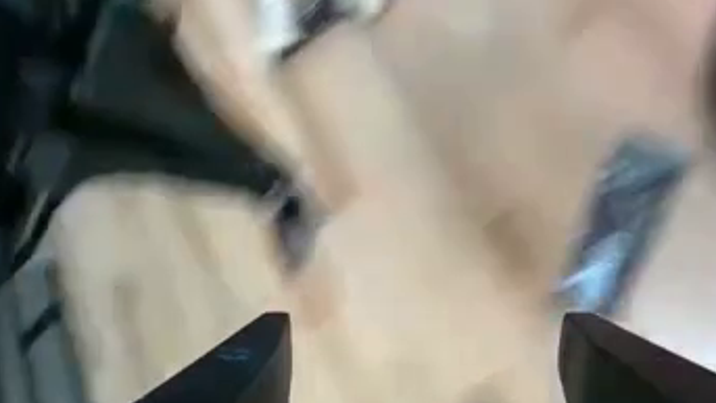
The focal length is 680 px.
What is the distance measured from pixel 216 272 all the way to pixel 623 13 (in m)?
0.30

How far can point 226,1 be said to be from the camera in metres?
0.50

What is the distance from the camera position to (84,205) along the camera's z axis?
593mm

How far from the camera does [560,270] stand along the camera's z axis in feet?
1.01

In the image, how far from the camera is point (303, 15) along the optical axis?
0.44 meters

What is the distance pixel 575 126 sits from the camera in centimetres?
31.5

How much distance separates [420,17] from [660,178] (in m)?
0.17

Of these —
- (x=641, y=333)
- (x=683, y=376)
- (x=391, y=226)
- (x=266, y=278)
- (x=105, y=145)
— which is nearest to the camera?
(x=683, y=376)

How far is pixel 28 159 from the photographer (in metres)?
0.26

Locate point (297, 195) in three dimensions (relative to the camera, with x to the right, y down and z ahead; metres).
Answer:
(-0.038, -0.004, 0.427)

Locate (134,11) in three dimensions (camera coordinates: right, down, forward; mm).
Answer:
(-82, -70, 256)

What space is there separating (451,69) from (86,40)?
0.19m

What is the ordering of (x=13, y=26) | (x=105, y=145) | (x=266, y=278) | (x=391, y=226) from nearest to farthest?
(x=13, y=26), (x=105, y=145), (x=391, y=226), (x=266, y=278)

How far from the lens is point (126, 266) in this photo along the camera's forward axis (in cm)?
54.0

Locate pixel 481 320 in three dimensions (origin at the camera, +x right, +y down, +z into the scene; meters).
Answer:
(0.061, 0.059, 0.332)

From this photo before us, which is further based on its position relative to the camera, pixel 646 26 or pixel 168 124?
pixel 646 26

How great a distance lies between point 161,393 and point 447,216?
28.7 centimetres

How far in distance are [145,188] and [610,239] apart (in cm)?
37.0

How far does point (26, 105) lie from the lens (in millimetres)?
245

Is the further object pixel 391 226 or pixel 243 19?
pixel 243 19

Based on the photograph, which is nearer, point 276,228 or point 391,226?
point 391,226

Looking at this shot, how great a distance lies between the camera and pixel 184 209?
19.71 inches

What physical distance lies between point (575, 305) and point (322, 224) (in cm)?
16.7
